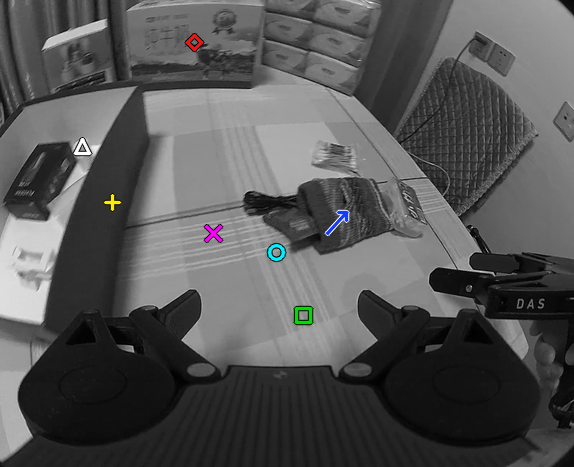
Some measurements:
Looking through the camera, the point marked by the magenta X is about 31.2 cm away.
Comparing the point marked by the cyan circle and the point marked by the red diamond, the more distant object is the point marked by the red diamond.
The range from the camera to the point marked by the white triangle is 29.6 cm.
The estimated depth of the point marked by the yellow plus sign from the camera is 24.5 cm.
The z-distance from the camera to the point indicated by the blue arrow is 32.8 cm.
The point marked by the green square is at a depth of 27.0 cm.
